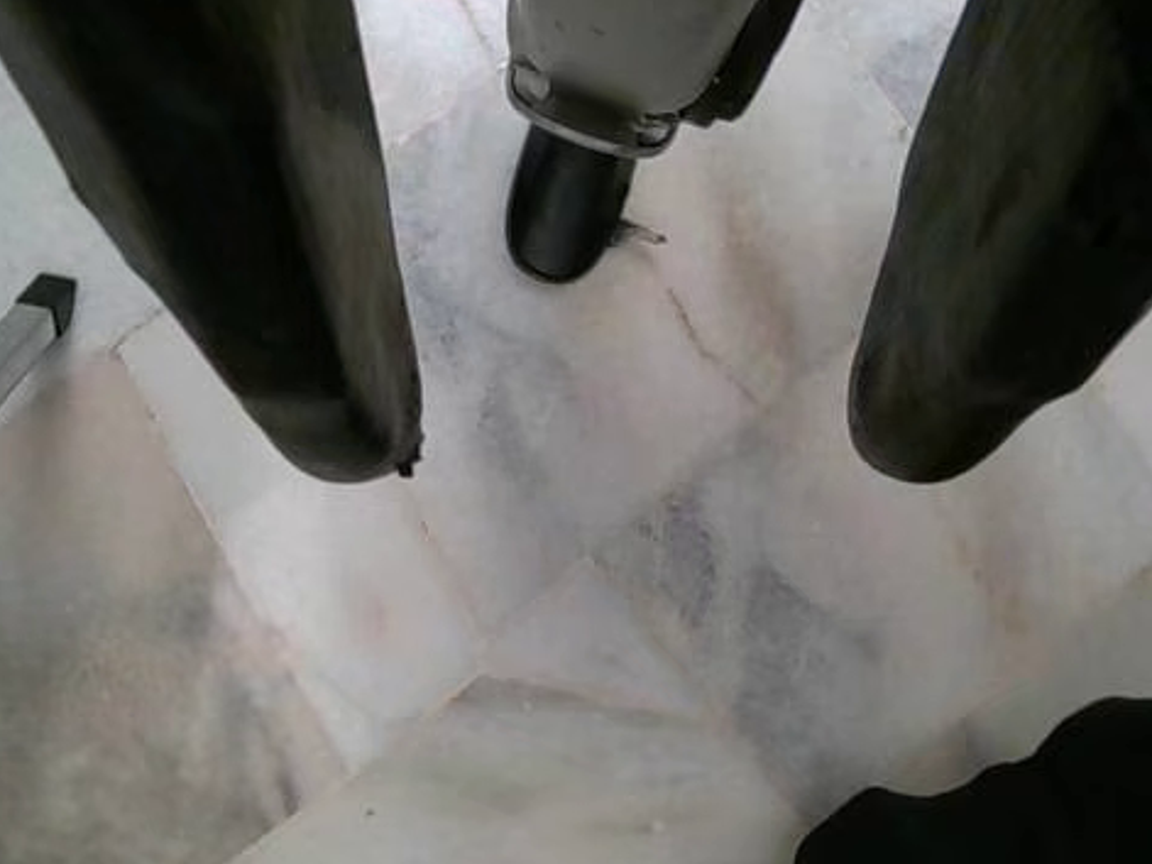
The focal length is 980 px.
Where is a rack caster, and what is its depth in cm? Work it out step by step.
Position in the image: (568, 192)
Endpoints: (509, 193), (618, 229)
Size in the image = √((618 - 509)² + (229 - 193)²) = 115 px
Physical size ≈ 7.0 cm
Depth = focal length · physical size / size in the image = 980 · 7.0 / 115 = 59.7 cm
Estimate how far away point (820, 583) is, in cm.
68.2
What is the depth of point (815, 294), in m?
0.66
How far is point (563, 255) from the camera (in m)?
0.61
